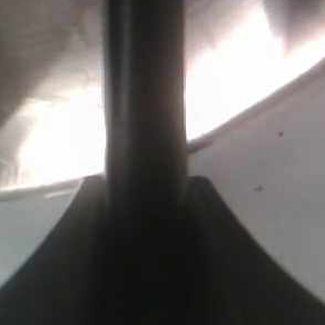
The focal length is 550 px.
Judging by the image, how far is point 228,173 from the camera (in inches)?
5.85

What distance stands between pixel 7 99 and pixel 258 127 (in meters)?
0.066

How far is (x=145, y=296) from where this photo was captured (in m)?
0.108

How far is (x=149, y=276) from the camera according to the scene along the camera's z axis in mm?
108

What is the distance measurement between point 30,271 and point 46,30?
7.2 centimetres

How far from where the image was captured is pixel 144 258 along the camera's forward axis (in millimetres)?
108

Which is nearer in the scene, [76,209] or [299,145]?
[76,209]

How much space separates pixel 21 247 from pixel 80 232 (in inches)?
2.66

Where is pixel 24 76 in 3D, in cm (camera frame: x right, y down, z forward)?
(-3.6, -2.2, 14.0)

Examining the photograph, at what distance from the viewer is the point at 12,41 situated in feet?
0.449

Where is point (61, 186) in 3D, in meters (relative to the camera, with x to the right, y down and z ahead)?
(-0.028, 0.007, 0.151)

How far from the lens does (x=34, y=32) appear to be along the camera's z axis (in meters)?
0.136

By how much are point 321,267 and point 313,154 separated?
33mm

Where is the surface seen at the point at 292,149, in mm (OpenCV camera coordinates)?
(34, -3, 145)

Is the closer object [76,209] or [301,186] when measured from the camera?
[76,209]

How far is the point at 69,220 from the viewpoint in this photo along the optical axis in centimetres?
10.2

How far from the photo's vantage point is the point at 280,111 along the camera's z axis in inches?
5.58

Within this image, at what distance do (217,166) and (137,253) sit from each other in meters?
0.048

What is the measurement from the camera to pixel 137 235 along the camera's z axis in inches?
4.22
